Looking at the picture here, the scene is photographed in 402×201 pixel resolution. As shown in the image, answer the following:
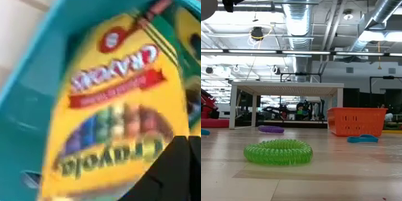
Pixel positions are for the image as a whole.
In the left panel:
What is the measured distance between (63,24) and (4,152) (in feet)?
0.307

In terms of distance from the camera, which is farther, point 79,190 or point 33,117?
point 33,117

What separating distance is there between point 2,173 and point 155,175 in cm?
15.9

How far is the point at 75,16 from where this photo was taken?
184 mm

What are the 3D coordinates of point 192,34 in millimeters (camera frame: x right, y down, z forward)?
(50, -36, 164)

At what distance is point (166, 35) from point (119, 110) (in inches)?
1.68

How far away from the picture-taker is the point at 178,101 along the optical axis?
12.7 centimetres

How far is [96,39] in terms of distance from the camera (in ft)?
0.575

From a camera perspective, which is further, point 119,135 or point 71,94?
point 71,94

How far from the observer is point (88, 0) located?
0.583ft

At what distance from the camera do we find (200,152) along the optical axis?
0.086 meters

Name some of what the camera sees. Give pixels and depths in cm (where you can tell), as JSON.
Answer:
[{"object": "yellow crayon box", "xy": [110, 112], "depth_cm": 14.3}, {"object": "teal tray", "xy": [42, 45]}]

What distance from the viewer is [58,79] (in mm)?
216

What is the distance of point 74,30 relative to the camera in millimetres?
190

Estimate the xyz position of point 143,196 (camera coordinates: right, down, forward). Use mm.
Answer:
(9, 20, 64)

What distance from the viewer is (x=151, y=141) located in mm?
125

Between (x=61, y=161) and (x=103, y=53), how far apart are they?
58mm

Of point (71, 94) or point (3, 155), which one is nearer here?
point (71, 94)
